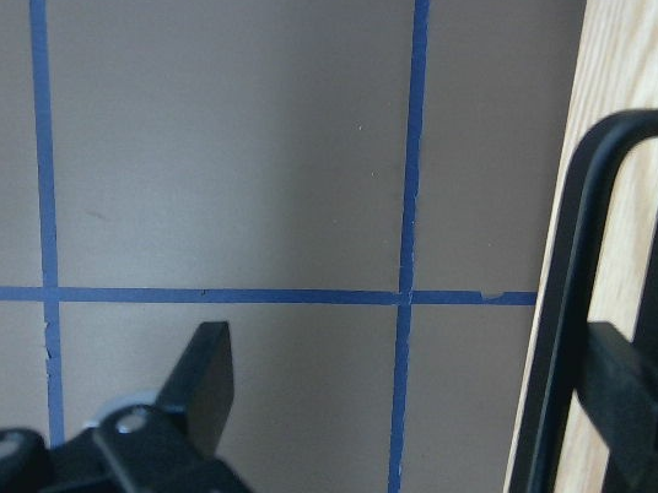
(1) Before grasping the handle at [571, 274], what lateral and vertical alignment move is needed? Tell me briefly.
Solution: 38 mm to the right and 26 mm up should do it.
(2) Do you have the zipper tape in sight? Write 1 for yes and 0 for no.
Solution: 0
